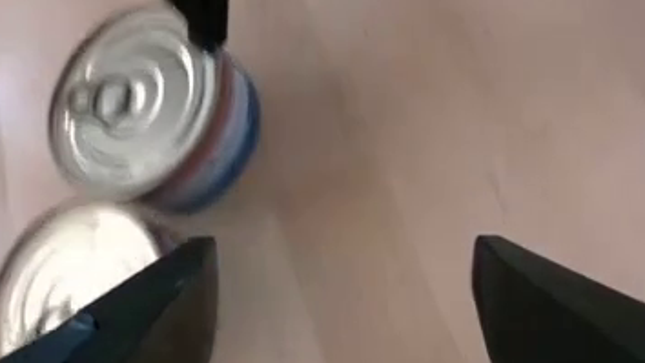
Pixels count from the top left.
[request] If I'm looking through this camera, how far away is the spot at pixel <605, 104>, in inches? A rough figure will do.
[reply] Roughly 8 in from the viewpoint.
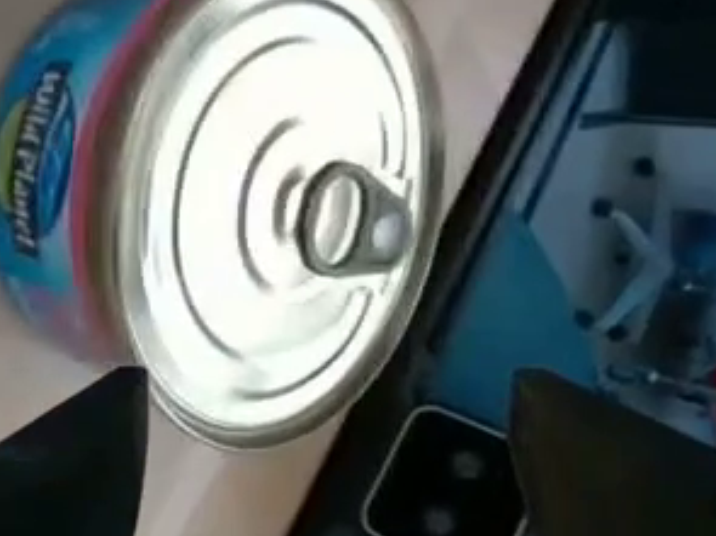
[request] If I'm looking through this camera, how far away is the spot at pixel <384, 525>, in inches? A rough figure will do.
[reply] Roughly 9 in from the viewpoint.
